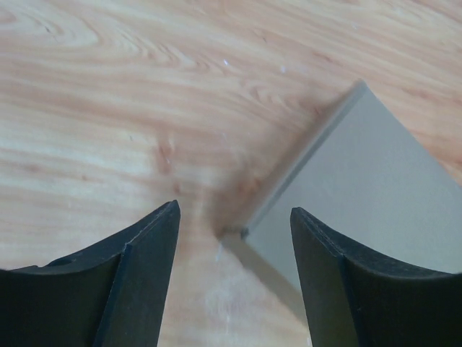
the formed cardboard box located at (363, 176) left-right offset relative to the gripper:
right 106 mm
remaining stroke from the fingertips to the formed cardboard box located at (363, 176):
71 mm
